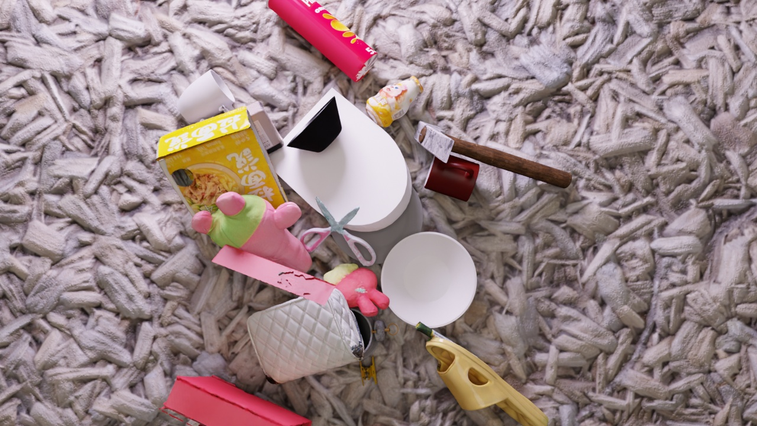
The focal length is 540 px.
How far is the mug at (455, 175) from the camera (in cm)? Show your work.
Opposite edges: (430, 169), (475, 184)
True size ~ 8.6 cm
Size in the image = sqrt((475 - 430)**2 + (184 - 169)**2) = 47 px
Depth = focal length * true size / size in the image = 540 * 8.6 / 47 = 98.8 cm
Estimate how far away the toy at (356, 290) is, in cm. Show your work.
Opposite edges: (340, 264), (383, 309)
True size ~ 11.3 cm
Size in the image = sqrt((383 - 340)**2 + (309 - 264)**2) = 62 px
Depth = focal length * true size / size in the image = 540 * 11.3 / 62 = 98.4 cm
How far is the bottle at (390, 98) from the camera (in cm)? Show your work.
Opposite edges: (370, 118), (419, 82)
True size ~ 11.3 cm
Size in the image = sqrt((419 - 370)**2 + (118 - 82)**2) = 61 px
Depth = focal length * true size / size in the image = 540 * 11.3 / 61 = 100.0 cm
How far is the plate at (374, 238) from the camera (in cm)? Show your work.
Opposite edges: (340, 248), (420, 201)
True size ~ 17.6 cm
Size in the image = sqrt((420 - 340)**2 + (248 - 201)**2) = 93 px
Depth = focal length * true size / size in the image = 540 * 17.6 / 93 = 102.2 cm
